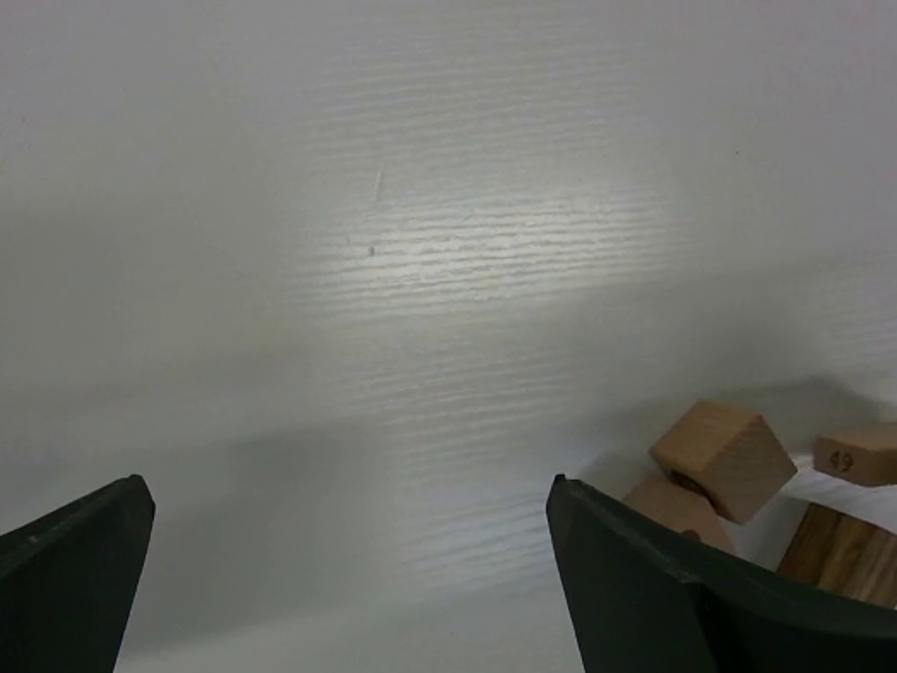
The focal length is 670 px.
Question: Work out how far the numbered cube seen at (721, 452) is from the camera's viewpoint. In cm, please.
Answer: 23.0

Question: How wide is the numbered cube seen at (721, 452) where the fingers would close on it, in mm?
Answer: 40

